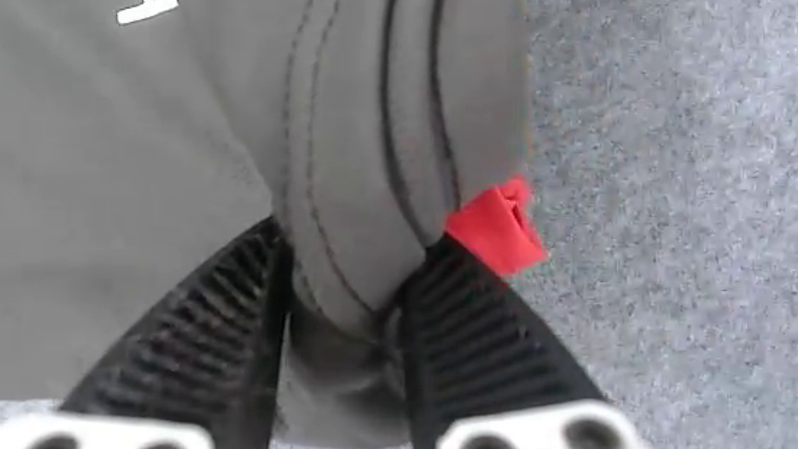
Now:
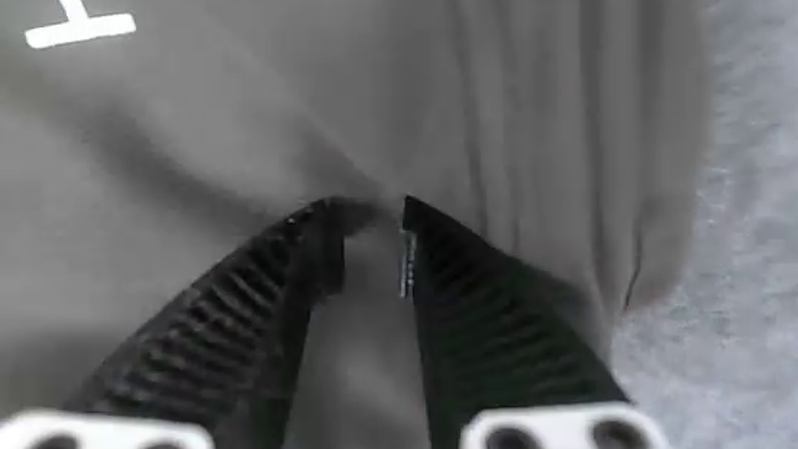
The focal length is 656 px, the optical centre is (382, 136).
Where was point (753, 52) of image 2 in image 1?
[611, 105]
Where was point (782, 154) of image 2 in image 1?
[634, 179]
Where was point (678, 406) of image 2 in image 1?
hidden
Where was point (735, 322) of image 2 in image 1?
[606, 308]
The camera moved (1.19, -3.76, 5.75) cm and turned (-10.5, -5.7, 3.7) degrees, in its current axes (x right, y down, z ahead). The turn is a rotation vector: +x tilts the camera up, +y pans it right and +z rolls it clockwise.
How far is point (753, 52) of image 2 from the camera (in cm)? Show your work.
Match in image 1: (611, 105)
Lens distortion: small
Without the rotation = (611, 105) rotated by (10.5, 5.7, -3.7) degrees = (688, -40)
Parallax in y = -40 - 52 = -92 px
Pixels from centre = -40 - 136 = -176 px
Depth = (focal length × move down - pixels from centre × move ahead) / parallax = (656 × (-3.76) - (-176) × 5.75) / (-92) = (-2466.56 - (-1012)) / (-92) = -1454.56 / (-92) = 15.8 cm
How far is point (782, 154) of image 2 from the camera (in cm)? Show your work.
Match in image 1: (634, 179)
Lens distortion: small
Without the rotation = (634, 179) rotated by (10.5, 5.7, -3.7) degrees = (713, 38)
Parallax in y = 38 - 154 = -116 px
Pixels from centre = 38 - 136 = -98 px
Depth = (focal length × move down - pixels from centre × move ahead) / parallax = (656 × (-3.76) - (-98) × 5.75) / (-116) = (-2466.56 - (-563.5)) / (-116) = -1903.06 / (-116) = 16.4 cm
